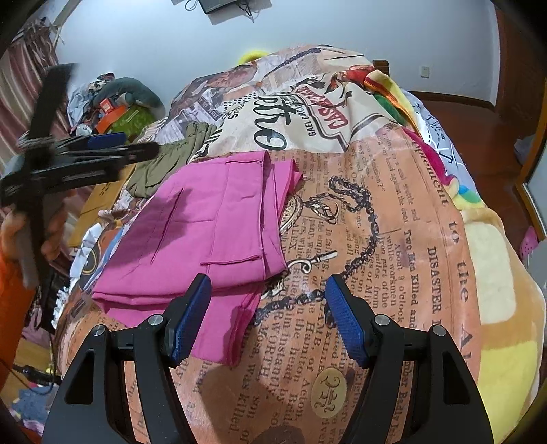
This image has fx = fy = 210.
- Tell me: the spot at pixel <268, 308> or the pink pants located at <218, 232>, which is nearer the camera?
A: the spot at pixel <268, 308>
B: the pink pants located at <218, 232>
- A: the spot at pixel <268, 308>
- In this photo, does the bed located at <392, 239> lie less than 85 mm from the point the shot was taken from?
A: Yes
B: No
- B: No
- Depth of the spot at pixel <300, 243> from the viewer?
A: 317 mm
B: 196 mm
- B: 196 mm
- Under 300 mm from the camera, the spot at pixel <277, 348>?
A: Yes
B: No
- A: Yes
